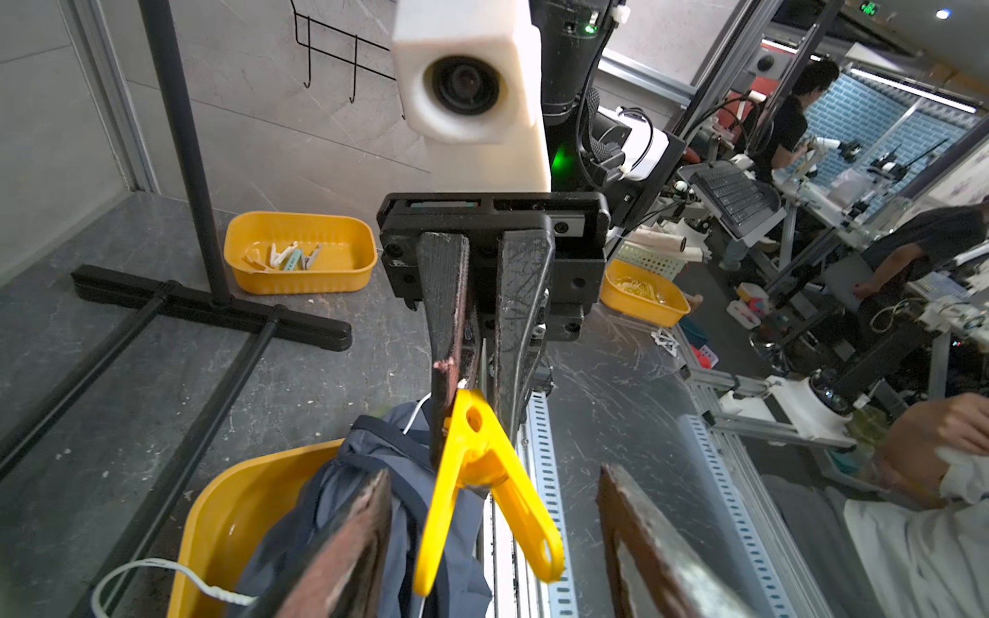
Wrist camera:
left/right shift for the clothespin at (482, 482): Left: 3 millimeters.
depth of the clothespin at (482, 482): 98 millimeters.
